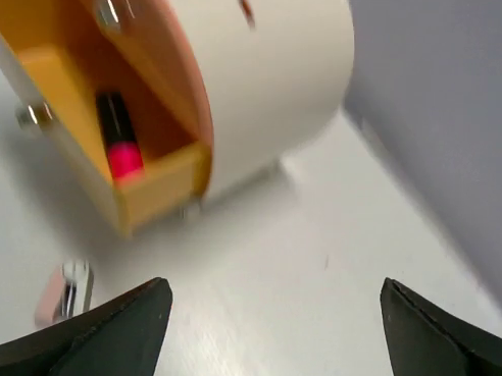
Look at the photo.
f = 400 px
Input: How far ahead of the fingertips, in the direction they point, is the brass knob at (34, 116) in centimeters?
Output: About 18.9 cm.
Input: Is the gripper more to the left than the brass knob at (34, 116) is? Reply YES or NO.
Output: NO.
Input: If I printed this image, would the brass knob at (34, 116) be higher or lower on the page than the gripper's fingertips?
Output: Higher.
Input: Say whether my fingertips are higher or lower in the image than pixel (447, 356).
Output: Higher.
